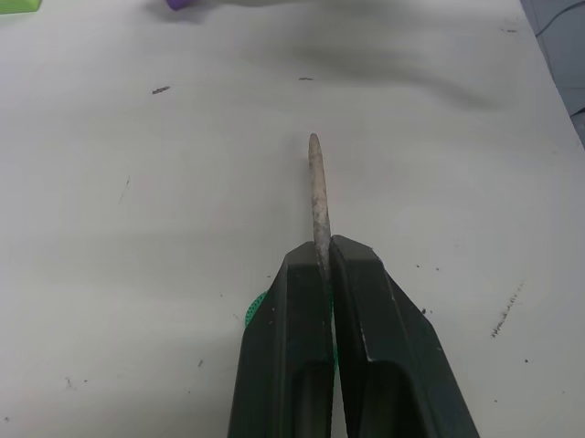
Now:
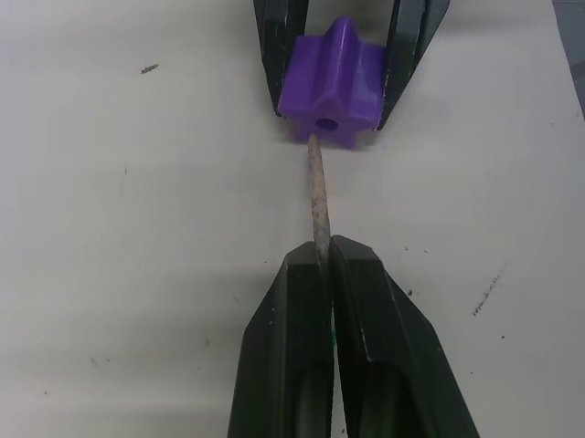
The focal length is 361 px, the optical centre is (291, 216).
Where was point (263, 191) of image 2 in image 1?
[268, 204]
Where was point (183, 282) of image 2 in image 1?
[178, 294]
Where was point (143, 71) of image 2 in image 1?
[154, 92]
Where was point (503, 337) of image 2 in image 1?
[526, 361]
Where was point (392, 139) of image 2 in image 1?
[399, 160]
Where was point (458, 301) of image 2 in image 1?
[475, 322]
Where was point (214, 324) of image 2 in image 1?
[209, 340]
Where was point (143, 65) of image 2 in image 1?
[154, 87]
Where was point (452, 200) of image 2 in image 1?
[462, 219]
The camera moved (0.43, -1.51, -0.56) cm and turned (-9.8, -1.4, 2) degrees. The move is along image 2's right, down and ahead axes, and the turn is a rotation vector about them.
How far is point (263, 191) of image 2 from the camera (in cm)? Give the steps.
Same point in image 1: (268, 204)
Lens distortion: small
With the camera's turn undone = (268, 204) rotated by (9.8, 1.4, -2) degrees = (275, 142)
Shift in y = 142 − 191 = -49 px
Pixels from centre = 142 − 216 = -74 px
Depth = (focal length × move down − pixels from centre × move ahead) / shift = (361 × (-1.51) − (-74) × (-0.56)) / (-49) = (-545.11 − 41.44) / (-49) = -586.55 / (-49) = 12.0 cm
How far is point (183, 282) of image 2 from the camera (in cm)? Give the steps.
Same point in image 1: (178, 294)
Lens distortion: small
With the camera's turn undone = (178, 294) rotated by (9.8, 1.4, -2) degrees = (192, 234)
Shift in y = 234 − 282 = -48 px
Pixels from centre = 234 − 216 = 18 px
Depth = (focal length × move down − pixels from centre × move ahead) / shift = (361 × (-1.51) − 18 × (-0.56)) / (-48) = (-545.11 − (-10.08)) / (-48) = -535.03 / (-48) = 11.1 cm
